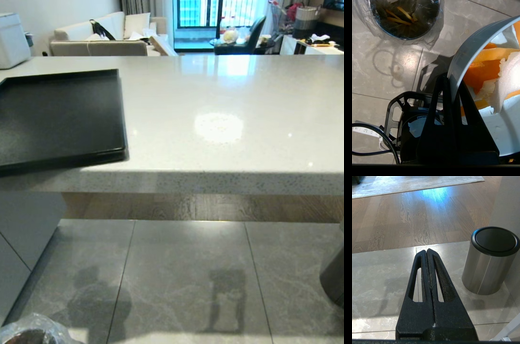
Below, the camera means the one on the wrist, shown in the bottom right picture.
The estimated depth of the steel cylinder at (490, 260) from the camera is 63.9 centimetres.
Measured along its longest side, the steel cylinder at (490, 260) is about 35.9 centimetres.
